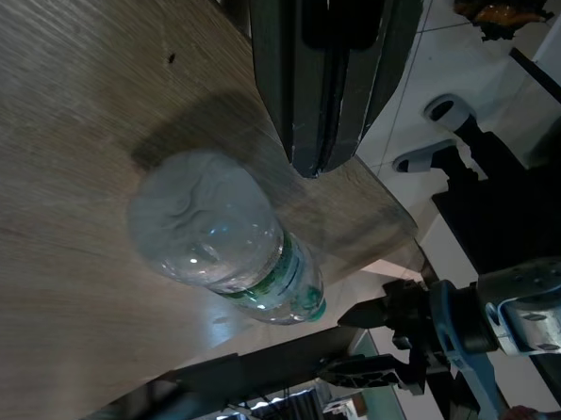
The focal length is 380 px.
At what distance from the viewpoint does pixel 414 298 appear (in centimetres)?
32.1

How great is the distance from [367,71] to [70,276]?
8.71 inches

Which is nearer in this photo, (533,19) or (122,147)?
(122,147)

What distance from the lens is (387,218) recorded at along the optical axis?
11.03 inches

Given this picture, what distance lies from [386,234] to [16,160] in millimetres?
245

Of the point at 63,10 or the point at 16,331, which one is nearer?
the point at 63,10

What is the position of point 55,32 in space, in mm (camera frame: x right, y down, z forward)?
(-69, -54, 117)

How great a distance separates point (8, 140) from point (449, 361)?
31.5 centimetres

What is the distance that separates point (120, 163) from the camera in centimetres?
16.6

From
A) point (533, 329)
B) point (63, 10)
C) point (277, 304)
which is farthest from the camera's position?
point (533, 329)

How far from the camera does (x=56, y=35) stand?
0.118 m

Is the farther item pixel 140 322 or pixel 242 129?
pixel 140 322

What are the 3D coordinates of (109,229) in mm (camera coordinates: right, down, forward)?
(-91, 10, 201)

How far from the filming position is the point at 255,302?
18.6 centimetres

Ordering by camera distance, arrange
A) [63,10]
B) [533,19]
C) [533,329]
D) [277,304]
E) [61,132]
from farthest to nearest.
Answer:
[533,19] > [533,329] > [277,304] > [61,132] > [63,10]

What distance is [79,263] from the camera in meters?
0.219

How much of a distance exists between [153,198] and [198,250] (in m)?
0.026

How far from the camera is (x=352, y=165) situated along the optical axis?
0.714ft

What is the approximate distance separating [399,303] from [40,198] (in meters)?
0.280

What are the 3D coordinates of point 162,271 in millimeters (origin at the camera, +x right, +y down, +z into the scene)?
(-47, 24, 149)

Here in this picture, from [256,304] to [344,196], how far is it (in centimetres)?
9.3

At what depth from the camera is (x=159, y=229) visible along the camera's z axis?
0.446 feet

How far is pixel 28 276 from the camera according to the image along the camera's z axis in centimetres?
21.4
